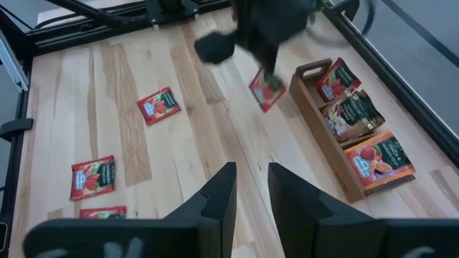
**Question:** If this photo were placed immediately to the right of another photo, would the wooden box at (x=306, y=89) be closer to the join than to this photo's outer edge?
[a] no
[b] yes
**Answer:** [a] no

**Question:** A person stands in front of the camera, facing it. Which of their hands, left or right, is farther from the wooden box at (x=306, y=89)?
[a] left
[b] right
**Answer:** [b] right

